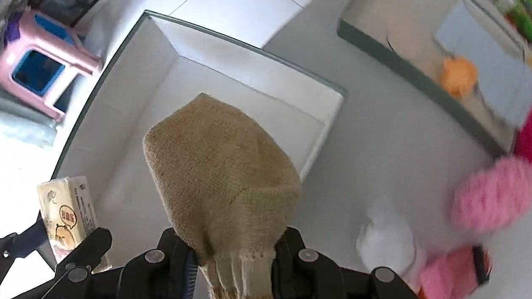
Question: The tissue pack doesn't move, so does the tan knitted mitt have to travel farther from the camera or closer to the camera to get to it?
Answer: Farther.

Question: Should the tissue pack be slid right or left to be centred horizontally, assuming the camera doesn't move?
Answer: Right.

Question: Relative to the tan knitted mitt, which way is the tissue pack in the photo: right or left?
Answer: Left.

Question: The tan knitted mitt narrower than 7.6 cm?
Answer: Yes.

